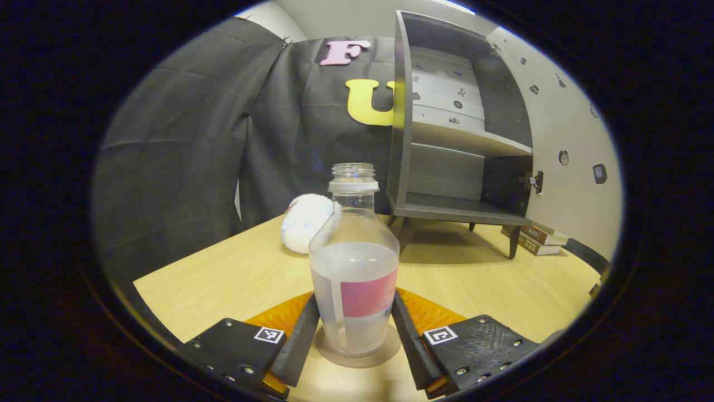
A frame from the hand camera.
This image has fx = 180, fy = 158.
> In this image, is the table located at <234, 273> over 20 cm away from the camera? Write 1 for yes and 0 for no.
1
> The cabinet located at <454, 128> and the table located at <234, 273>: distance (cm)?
Around 56.1 cm, point to point.
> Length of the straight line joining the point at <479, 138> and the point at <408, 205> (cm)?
It comes to 25.9 cm.
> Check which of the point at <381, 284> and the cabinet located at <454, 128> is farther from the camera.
Farther: the cabinet located at <454, 128>
